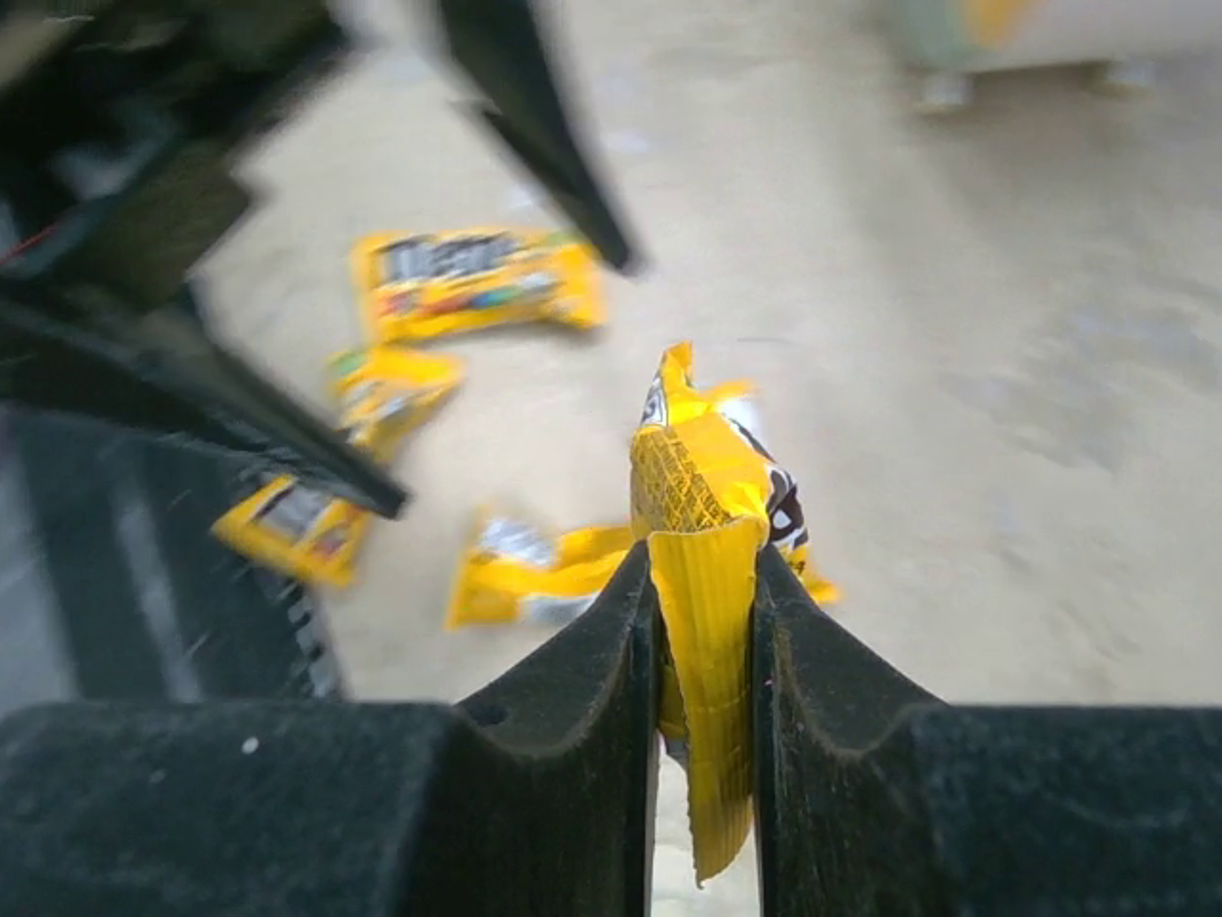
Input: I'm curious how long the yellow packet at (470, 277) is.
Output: 12.7 centimetres.
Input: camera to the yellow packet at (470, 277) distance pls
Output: 44.2 centimetres.
